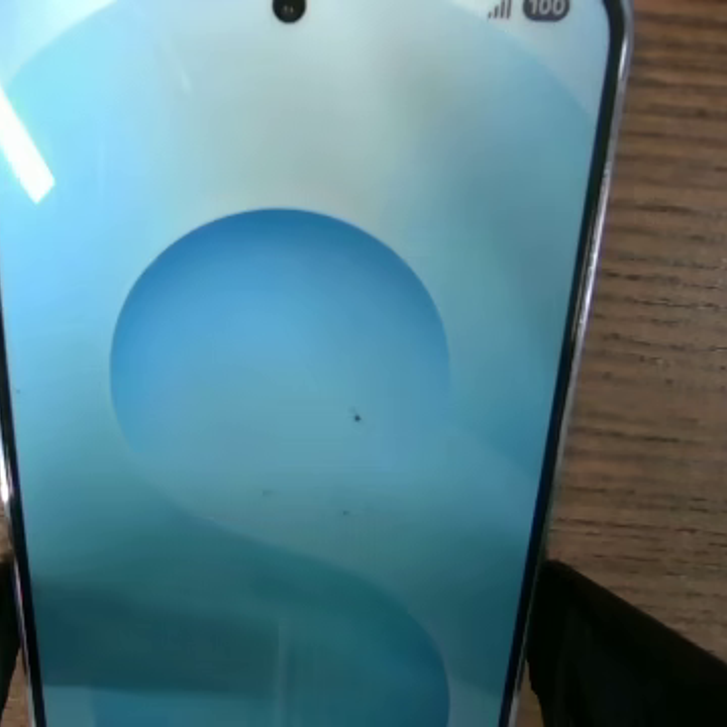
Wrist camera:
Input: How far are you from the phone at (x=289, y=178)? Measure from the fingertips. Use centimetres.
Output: About 5.9 centimetres
